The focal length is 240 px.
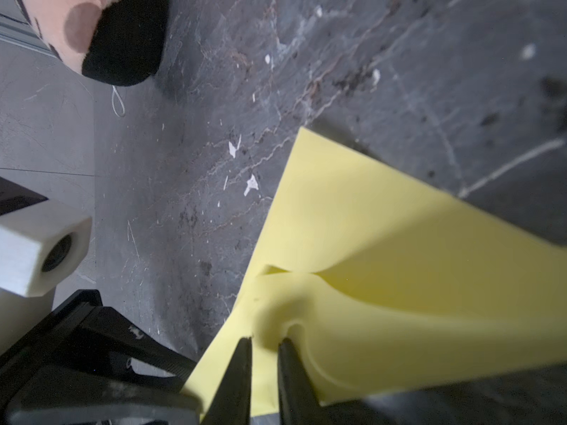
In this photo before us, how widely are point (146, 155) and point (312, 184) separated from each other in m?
0.213

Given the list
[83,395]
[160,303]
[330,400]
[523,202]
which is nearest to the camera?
[523,202]

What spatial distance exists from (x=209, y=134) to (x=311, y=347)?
118 mm

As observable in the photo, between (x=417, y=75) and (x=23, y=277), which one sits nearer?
(x=417, y=75)

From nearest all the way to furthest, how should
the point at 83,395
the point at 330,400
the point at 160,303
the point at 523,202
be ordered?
the point at 523,202, the point at 330,400, the point at 83,395, the point at 160,303

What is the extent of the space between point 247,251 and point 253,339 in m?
0.036

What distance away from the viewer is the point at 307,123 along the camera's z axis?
9.0 centimetres

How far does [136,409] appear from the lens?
11.2cm

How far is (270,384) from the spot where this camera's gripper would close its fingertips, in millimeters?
20

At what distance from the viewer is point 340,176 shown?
80mm

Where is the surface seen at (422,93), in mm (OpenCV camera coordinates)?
(35, -29, 64)

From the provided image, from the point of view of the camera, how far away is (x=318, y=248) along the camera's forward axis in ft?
0.278

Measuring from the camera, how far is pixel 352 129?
78 mm

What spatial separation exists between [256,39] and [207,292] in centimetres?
13.1

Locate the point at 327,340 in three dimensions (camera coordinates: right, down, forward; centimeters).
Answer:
(1.4, 4.0, 8.2)

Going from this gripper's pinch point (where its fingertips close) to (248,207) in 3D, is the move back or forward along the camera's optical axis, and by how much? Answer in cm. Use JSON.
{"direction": "forward", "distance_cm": 2.1}

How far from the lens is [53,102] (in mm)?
539

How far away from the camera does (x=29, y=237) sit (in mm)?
85

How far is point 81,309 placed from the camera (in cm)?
14.8

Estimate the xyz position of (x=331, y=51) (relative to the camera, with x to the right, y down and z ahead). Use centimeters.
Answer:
(1.6, -5.1, 8.2)

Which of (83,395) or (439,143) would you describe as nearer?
(439,143)

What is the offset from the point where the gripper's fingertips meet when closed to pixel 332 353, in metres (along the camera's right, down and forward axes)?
(0.024, -0.007, -0.014)

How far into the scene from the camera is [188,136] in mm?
161

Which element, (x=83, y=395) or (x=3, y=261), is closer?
(x=3, y=261)

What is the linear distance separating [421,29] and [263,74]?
2.49 inches

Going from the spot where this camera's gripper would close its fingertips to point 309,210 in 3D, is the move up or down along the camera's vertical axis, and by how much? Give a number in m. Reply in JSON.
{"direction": "up", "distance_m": 0.051}

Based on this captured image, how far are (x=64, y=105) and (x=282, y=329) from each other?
0.767 meters
